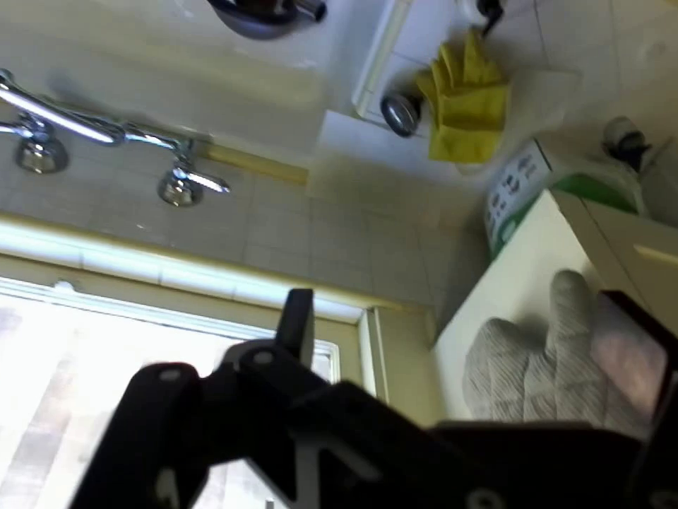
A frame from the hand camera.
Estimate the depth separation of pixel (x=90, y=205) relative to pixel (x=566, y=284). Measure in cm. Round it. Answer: Around 29 cm
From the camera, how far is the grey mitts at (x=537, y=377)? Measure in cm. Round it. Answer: Around 47 cm
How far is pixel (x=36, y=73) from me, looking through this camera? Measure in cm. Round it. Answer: Around 88 cm
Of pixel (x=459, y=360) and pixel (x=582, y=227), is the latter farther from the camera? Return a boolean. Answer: False
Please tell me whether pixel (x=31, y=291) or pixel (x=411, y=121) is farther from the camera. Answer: Pixel (x=411, y=121)
